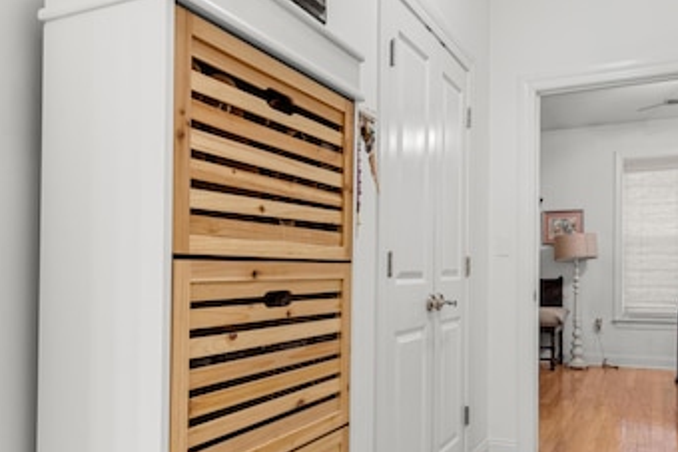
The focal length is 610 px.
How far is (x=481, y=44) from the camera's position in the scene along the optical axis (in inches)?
128

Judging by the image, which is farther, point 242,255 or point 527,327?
point 527,327

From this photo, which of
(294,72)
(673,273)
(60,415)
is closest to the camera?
(60,415)

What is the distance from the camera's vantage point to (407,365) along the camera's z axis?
7.35ft

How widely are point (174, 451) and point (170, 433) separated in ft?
0.09

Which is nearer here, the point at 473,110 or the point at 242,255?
the point at 242,255

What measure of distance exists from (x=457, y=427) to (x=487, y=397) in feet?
1.62

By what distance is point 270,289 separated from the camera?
3.40 ft

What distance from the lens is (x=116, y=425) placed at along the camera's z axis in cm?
85

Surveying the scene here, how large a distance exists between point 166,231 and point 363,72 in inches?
52.0

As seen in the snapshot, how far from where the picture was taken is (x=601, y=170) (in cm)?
639

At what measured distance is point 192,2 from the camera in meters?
0.89

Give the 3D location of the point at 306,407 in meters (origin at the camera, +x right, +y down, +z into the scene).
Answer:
(-0.06, 0.34, 1.12)

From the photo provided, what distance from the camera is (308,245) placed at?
3.76 feet

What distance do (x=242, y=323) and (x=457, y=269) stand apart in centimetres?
196

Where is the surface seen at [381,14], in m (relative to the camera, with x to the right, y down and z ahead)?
(0.16, -0.71, 2.15)

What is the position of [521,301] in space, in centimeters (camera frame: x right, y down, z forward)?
(99, 41, 315)

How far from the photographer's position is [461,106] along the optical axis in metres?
2.96

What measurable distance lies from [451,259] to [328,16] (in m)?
1.29

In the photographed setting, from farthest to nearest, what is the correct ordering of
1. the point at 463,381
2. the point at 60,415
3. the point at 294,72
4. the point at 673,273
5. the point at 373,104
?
the point at 673,273 → the point at 463,381 → the point at 373,104 → the point at 294,72 → the point at 60,415

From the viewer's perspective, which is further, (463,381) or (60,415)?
(463,381)

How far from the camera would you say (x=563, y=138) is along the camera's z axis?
6593 mm

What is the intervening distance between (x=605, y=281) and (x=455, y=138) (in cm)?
428
